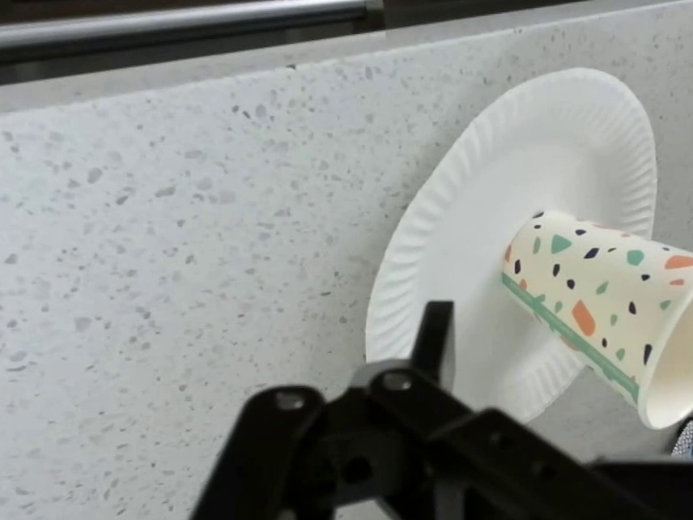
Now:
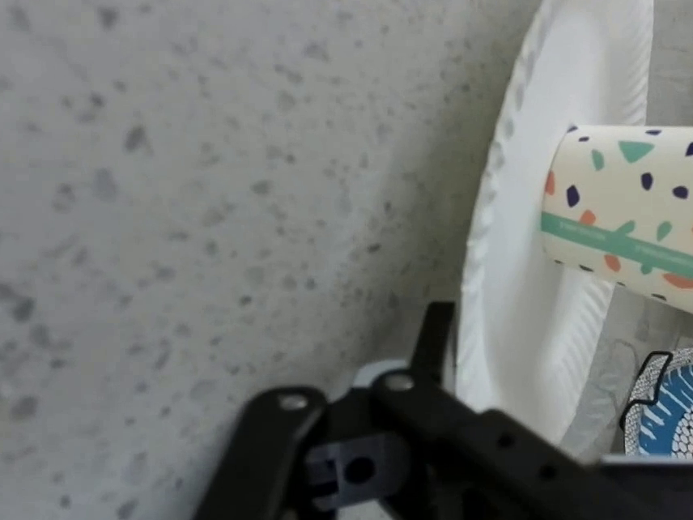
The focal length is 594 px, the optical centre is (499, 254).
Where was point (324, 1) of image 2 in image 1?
[290, 190]
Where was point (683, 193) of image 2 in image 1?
[572, 285]
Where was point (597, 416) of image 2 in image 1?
[625, 419]
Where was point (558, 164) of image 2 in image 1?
[516, 241]
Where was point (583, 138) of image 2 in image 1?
[537, 226]
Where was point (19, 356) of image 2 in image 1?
[149, 327]
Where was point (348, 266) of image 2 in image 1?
[309, 300]
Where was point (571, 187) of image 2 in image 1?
[518, 260]
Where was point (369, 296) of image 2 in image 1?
[325, 314]
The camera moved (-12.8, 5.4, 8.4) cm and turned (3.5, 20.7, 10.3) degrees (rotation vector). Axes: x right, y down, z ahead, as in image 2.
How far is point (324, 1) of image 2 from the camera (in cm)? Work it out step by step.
Same point in image 1: (290, 190)
Lens distortion: small
Without the rotation = (290, 190) rotated by (-3.5, -20.7, -10.3) degrees = (-6, 286)
Disparity in x = -6 - 324 = -330 px
Pixels from centre = -6 - 499 = -505 px
Depth = (focal length * move right - pixels from centre * move ahead) / disparity = (594 * (-12.8) - (-505) * 8.4) / (-330) = (-7603.2 - (-4242)) / (-330) = -3361.2 / (-330) = 10.2 cm
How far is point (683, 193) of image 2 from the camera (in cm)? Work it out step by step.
Same point in image 1: (572, 285)
Lens distortion: small
Without the rotation = (572, 285) rotated by (-3.5, -20.7, -10.3) degrees = (363, 329)
Disparity in x = 363 - 683 = -320 px
Pixels from centre = 363 - 499 = -136 px
Depth = (focal length * move right - pixels from centre * move ahead) / disparity = (594 * (-12.8) - (-136) * 8.4) / (-320) = (-7603.2 - (-1142.4)) / (-320) = -6460.8 / (-320) = 20.2 cm
